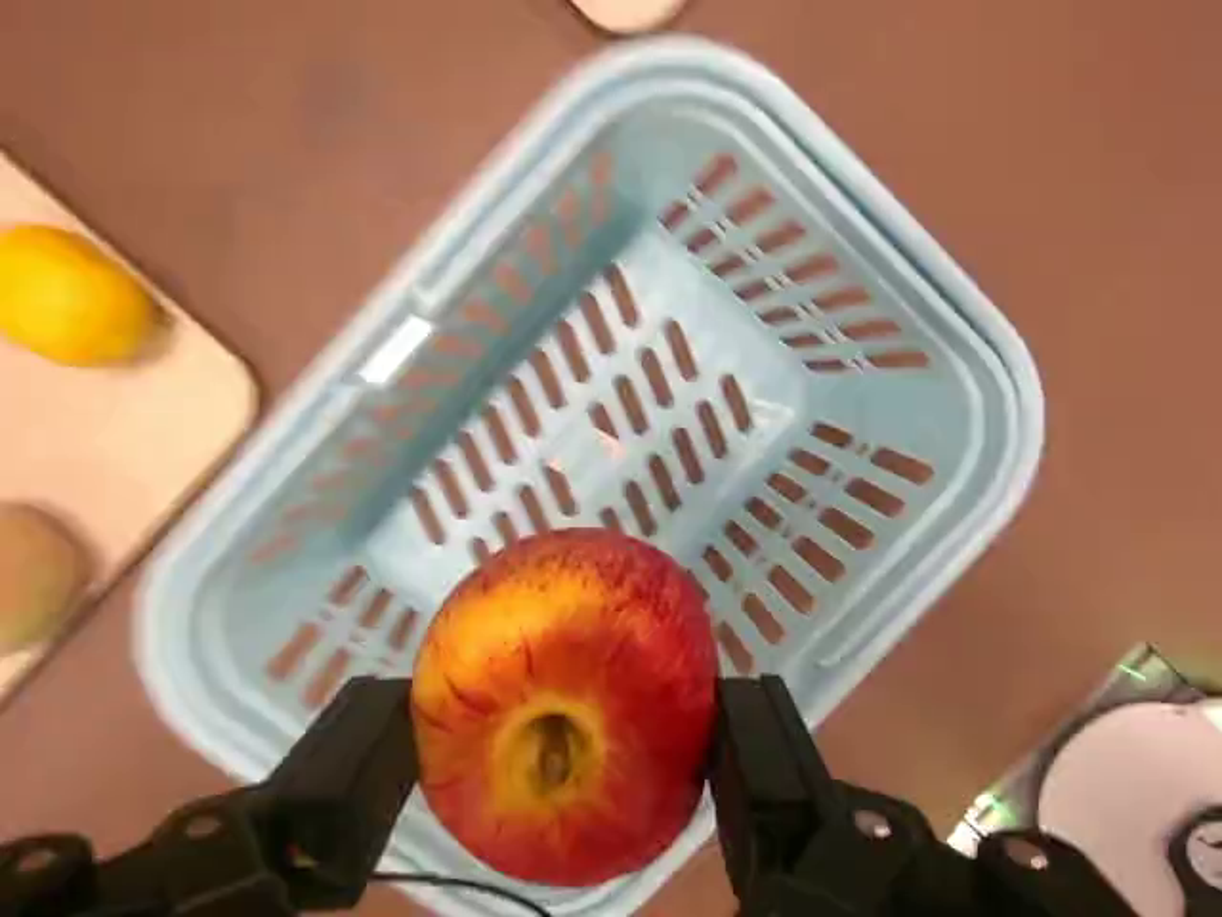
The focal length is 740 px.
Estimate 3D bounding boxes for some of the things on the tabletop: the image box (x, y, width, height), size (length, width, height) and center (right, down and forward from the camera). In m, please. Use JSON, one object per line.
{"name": "light blue plastic basket", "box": [137, 38, 906, 741], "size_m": [0.314, 0.229, 0.180], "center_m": [-0.010, 0.011, 0.360]}

